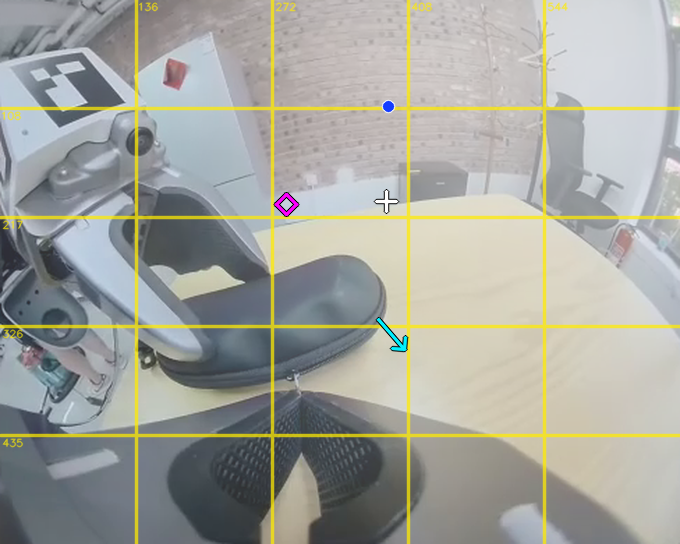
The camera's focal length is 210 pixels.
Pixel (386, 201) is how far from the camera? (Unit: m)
1.86
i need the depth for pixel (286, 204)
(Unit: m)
1.78
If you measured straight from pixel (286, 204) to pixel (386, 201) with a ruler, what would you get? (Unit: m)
0.89
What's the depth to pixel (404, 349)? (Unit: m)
0.15
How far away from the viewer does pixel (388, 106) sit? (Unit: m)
1.38
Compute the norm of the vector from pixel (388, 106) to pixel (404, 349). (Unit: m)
1.82
